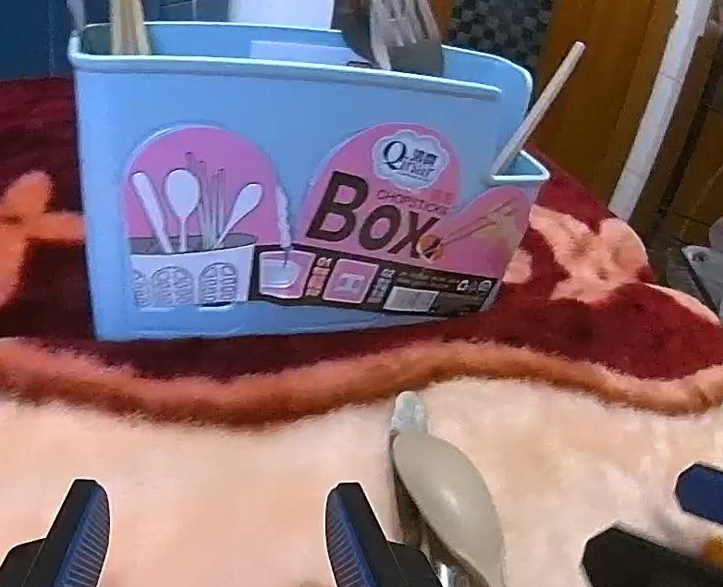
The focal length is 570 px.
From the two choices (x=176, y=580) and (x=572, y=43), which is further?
(x=572, y=43)

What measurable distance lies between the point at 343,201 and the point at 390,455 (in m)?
0.087

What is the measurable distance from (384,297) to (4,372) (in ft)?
0.488

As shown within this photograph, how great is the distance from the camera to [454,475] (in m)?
0.177

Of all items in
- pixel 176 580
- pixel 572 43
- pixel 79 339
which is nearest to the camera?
pixel 176 580

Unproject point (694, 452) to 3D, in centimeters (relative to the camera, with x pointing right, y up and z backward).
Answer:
(16.0, -6.6, -22.6)

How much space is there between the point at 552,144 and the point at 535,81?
17.6 centimetres

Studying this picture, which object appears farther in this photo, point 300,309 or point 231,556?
point 300,309

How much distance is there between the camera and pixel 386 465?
0.596 feet

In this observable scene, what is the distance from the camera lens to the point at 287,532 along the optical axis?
15.3cm

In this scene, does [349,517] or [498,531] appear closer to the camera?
[349,517]

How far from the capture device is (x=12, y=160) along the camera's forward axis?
0.937ft

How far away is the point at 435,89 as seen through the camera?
182 mm

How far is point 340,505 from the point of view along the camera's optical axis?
0.353ft

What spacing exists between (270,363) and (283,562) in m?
0.080

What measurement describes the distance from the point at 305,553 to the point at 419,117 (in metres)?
0.141

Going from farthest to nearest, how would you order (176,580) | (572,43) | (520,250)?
1. (572,43)
2. (520,250)
3. (176,580)

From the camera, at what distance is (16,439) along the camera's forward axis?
0.149 metres

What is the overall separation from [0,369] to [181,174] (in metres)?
0.095

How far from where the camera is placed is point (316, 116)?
6.81 inches

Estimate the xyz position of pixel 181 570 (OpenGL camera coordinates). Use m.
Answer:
(-0.046, -0.075, -0.135)

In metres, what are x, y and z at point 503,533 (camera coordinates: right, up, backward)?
(0.050, -0.076, -0.172)

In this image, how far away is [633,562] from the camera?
0.122 m
